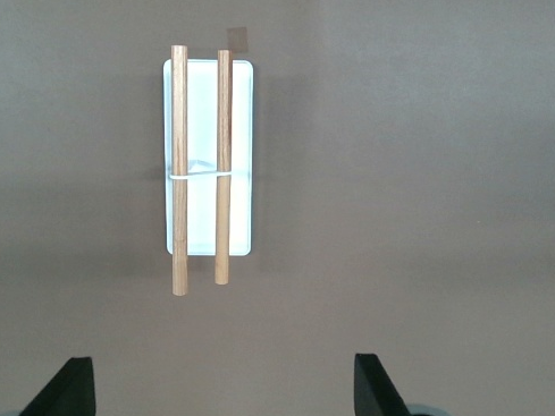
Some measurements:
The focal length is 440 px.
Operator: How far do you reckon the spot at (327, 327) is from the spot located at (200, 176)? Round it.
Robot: They're about 0.29 meters apart.
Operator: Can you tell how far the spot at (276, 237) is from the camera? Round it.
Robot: I'd estimate 0.57 meters.
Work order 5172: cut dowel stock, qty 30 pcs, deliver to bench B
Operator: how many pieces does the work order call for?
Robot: The work order calls for 30 pcs.
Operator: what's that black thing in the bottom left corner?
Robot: It looks like one of the gripper's fingers.
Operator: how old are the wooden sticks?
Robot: The photo can't show how old they are.
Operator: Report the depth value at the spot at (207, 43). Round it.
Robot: Estimated at 0.51 meters.
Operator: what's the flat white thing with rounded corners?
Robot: a white tray or plate
